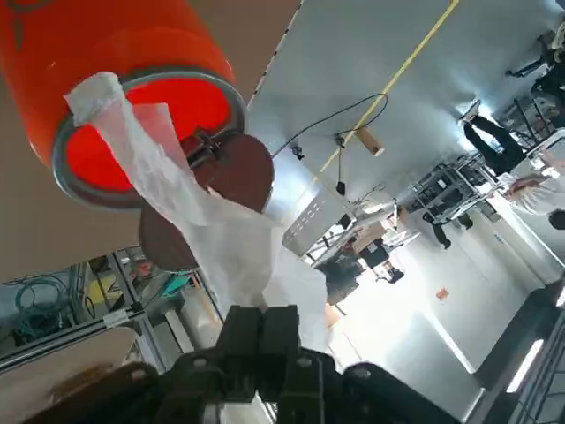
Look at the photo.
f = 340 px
By how much does the camera's distance to pixel [501, 399] exceed its distance to pixel [254, 159]?
Answer: 4.22 m
distance from camera to pixel [404, 161]?
Answer: 3.98 m
Depth check: is pixel [69, 321] in front of pixel [294, 377] from the camera's point of view? Return a boolean.
Answer: false
Between pixel [100, 299] and pixel [69, 321], what's the distance?
Answer: 0.24 m
